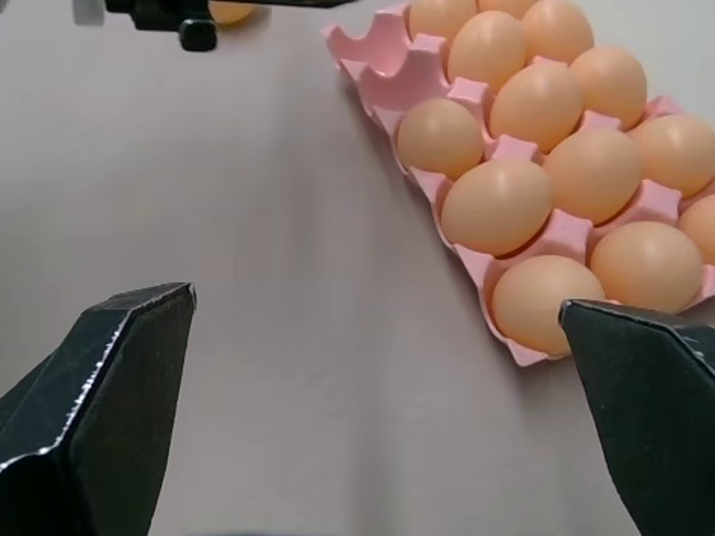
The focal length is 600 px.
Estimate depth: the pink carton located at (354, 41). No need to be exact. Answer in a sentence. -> The distance from the camera to the pink carton located at (354, 41) comes out to 34 centimetres.
